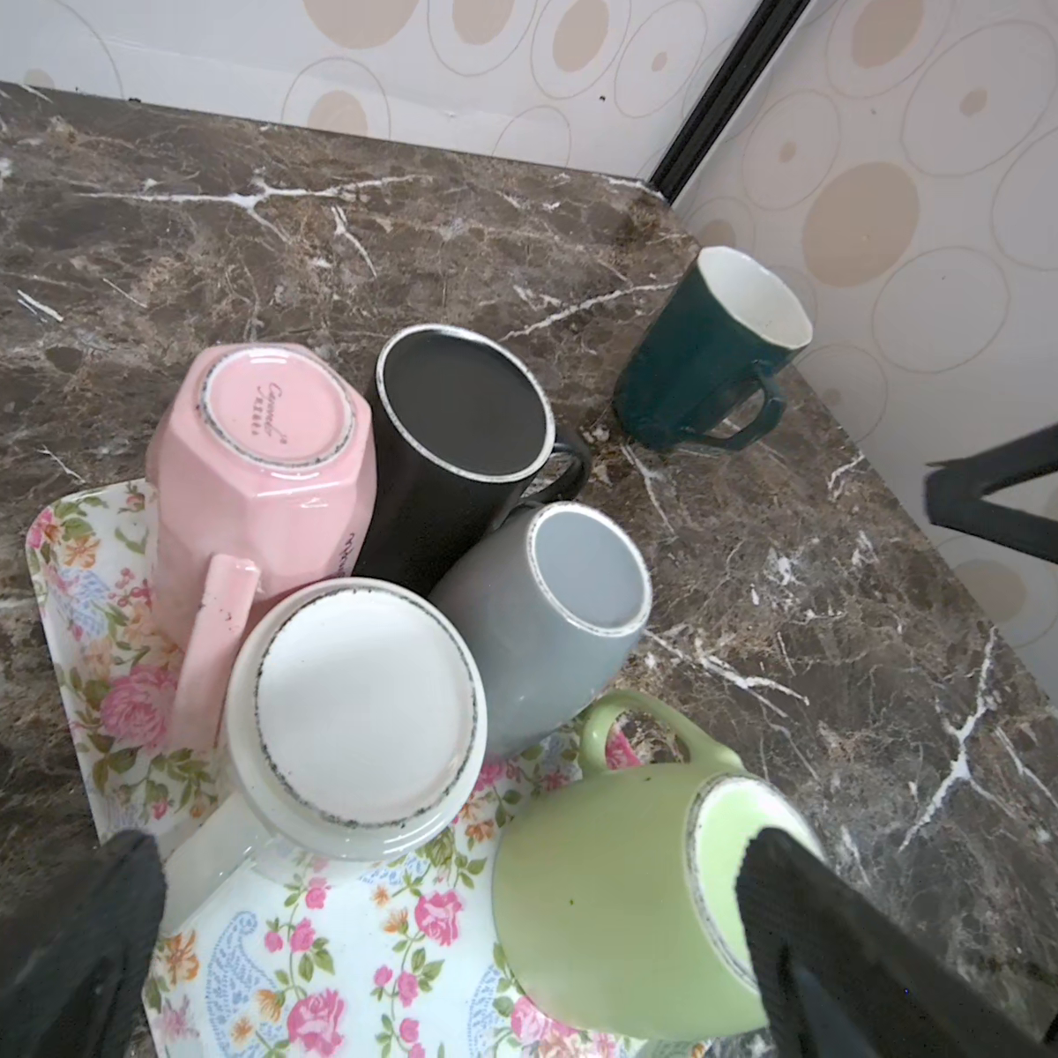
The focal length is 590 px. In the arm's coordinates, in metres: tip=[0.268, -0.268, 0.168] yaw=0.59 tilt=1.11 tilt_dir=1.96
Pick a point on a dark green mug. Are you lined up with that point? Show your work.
Dark green mug: at (689, 367)
Going straight down, the gripper lands at: (280, 929)
Offset right in the image ≈ 0.199 m
Offset up in the image ≈ 0.278 m
Image right, in the arm's axes = (cos(yaw), sin(yaw)) = (cos(0.59), sin(0.59)) = (0.831, 0.556)
Image up, in the arm's axes = (-sin(yaw), cos(yaw)) = (-0.556, 0.831)
Move = offset right × image right + offset up × image up = 0.199 × (0.831, 0.556) + 0.278 × (-0.556, 0.831) = (0.011, 0.342) m
Goal = tip + move = (0.268, -0.268) + (0.011, 0.342) = (0.279, 0.074) m
Distance to move = √(0.011² + 0.342²) = 0.342 m
Lined up (within 0.02 m)? 0.342 ≥ 0.02, so no
